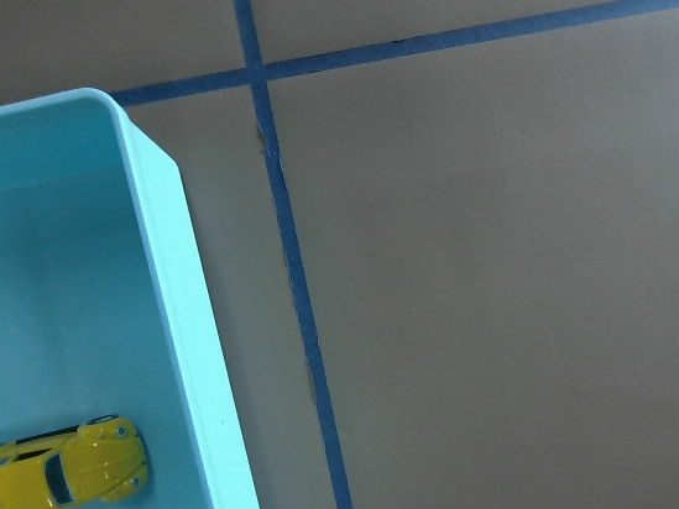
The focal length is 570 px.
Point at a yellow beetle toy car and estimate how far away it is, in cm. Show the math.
Location: (56, 470)
Edges: (58, 430), (76, 506)
Size in pixels = √((76 - 58)² + (506 - 430)²) = 78 px
Real size ≈ 4.8 cm
Distance = focal length × real size / size in pixels = 570 × 4.8 / 78 = 35.1 cm
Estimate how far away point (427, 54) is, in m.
0.36
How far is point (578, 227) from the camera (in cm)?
36.9
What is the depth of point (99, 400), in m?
0.36
